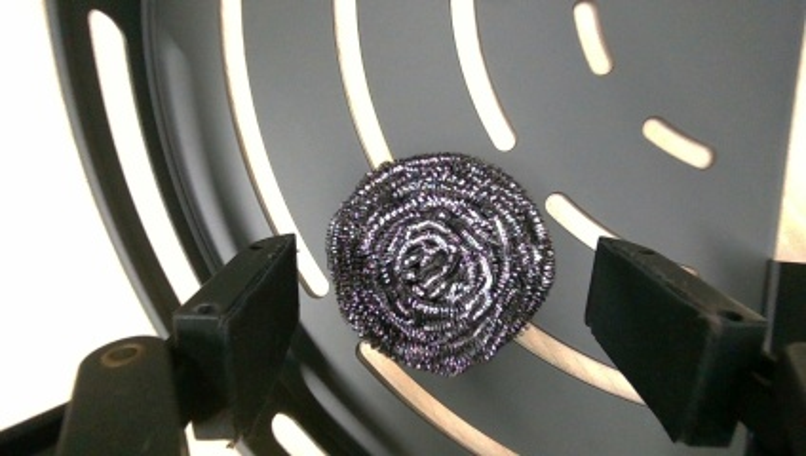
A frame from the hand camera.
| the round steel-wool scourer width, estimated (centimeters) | 6.0 |
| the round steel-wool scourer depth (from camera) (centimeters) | 10.9 |
